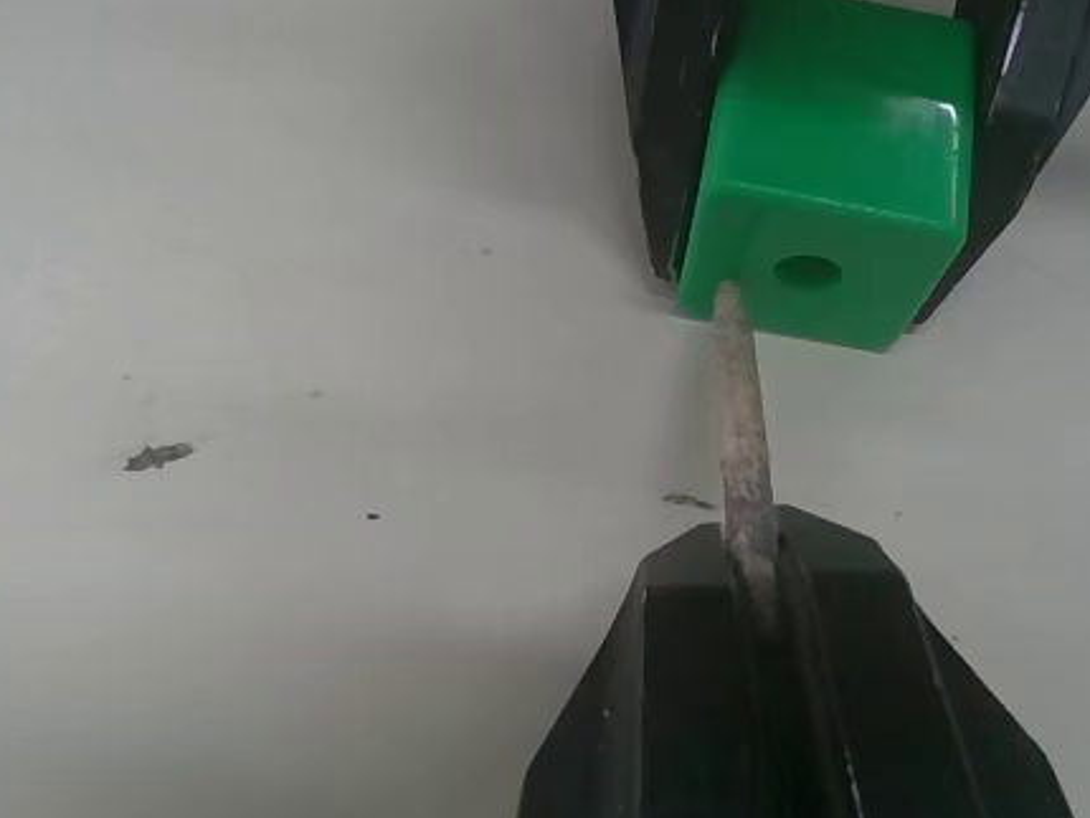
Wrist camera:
How much jaw opening does the dark green block seen at (x=830, y=208) require (metres)? No need to be exact. Tell me briefly.
0.03 meters, roughly.
I'd like the distance from the camera to the dark green block seen at (x=830, y=208). (in metres) No need to be exact. Tell me briefly.
I'd say 0.10 meters.
